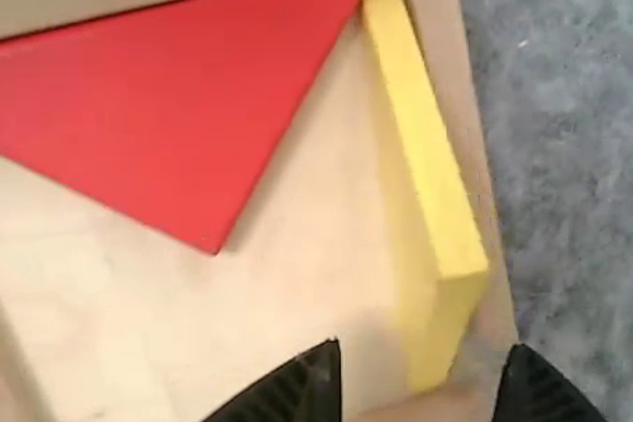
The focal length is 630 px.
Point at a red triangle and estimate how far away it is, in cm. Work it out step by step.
Pixel: (155, 109)
Edges: (146, 8), (200, 247)
Span in pixels = sqrt((200 - 146)**2 + (247 - 8)**2) = 245 px
Real span ~ 4.8 cm
Distance from the camera = focal length * real span / span in pixels = 630 * 4.8 / 245 = 12.3 cm
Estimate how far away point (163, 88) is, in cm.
12.5
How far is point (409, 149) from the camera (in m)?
0.13
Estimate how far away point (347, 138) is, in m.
0.14
